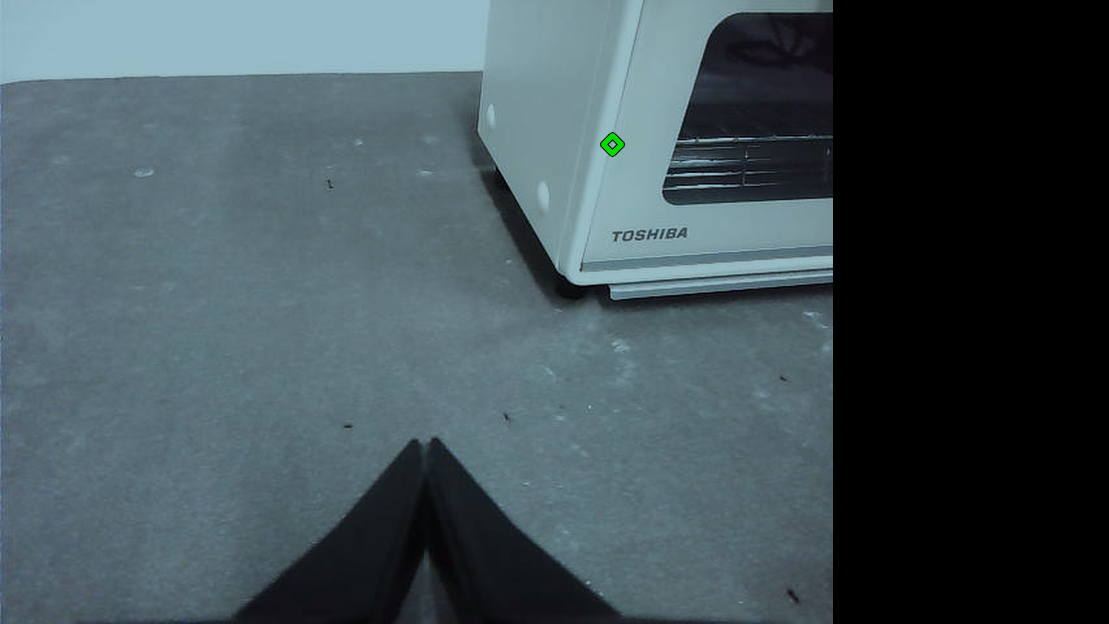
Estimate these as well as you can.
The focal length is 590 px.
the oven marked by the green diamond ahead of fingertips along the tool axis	174 mm.
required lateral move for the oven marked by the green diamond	Right.
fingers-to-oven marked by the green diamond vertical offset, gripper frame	48 mm up.
